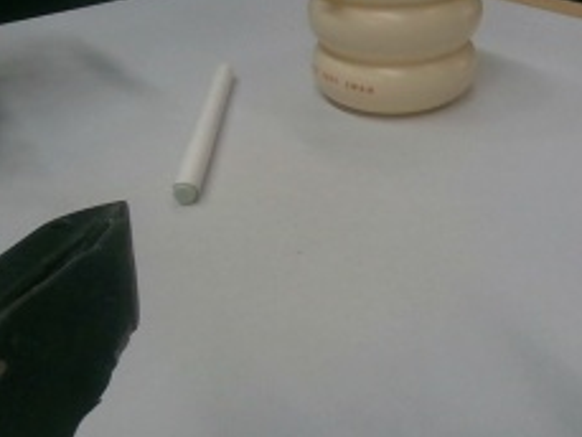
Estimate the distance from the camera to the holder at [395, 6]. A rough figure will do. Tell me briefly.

I'd estimate 282 mm.

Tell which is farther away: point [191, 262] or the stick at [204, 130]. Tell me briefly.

The stick at [204, 130], by depth.

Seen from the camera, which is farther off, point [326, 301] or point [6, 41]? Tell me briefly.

That's point [6, 41].

